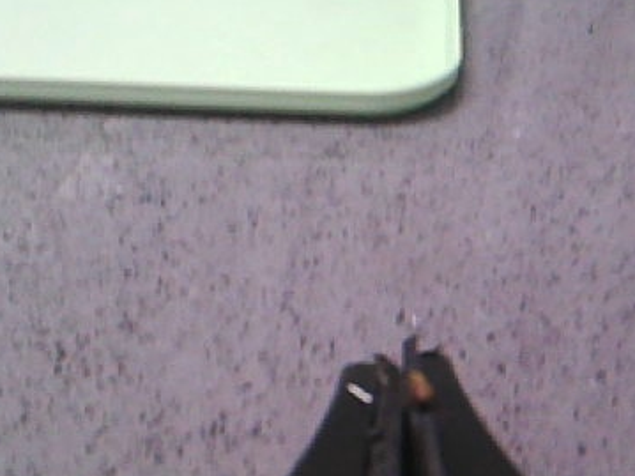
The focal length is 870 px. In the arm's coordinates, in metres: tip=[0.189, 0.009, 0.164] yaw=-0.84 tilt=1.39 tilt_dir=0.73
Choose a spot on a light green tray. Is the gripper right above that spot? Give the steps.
Light green tray: at (252, 0)
Going straight down, the gripper lands: below the picture
Gap right in the picture: about -0.066 m
Gap up in the picture: about 0.314 m
Picture right, in the arm's axes = (cos(yaw), sin(yaw)) = (cos(-0.84), sin(-0.84)) = (0.667, -0.745)
Picture up, in the arm's axes = (-sin(yaw), cos(yaw)) = (0.745, 0.667)
Move = gap right * picture right + gap up * picture up = -0.066 * (0.667, -0.745) + 0.314 * (0.745, 0.667) = (0.190, 0.259) m
Goal = tip + move = (0.189, 0.009) + (0.190, 0.259) = (0.379, 0.268) m
Length of the move = sqrt(0.190^2 + 0.259^2) = 0.321 m
Lined up (within 0.02 m)? 0.321 >= 0.02, so no
